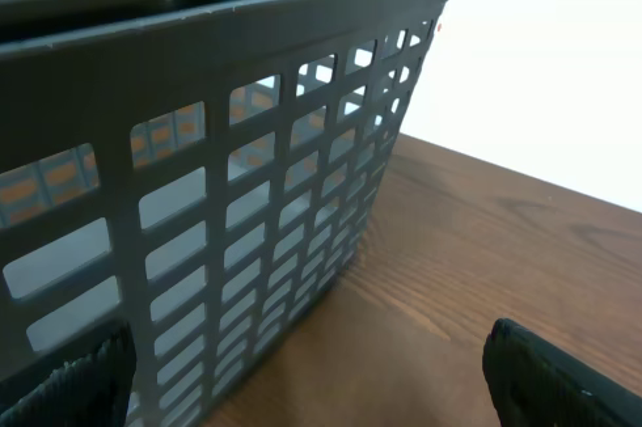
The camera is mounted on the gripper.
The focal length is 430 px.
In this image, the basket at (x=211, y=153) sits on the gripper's left.
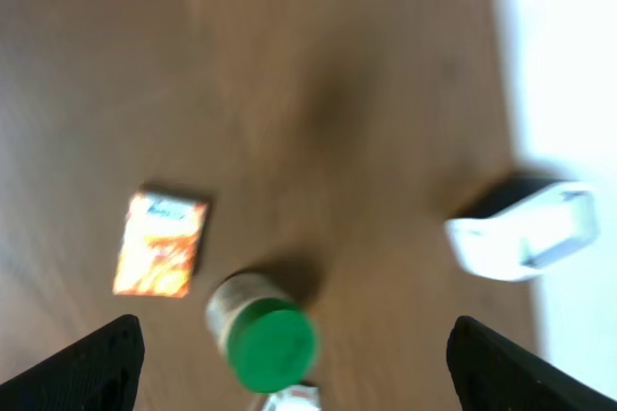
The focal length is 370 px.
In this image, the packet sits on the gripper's left.
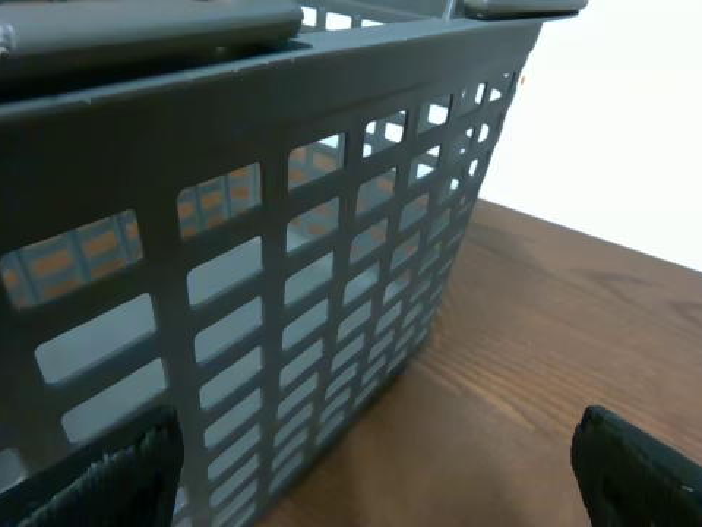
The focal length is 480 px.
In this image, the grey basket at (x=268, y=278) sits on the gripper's left.
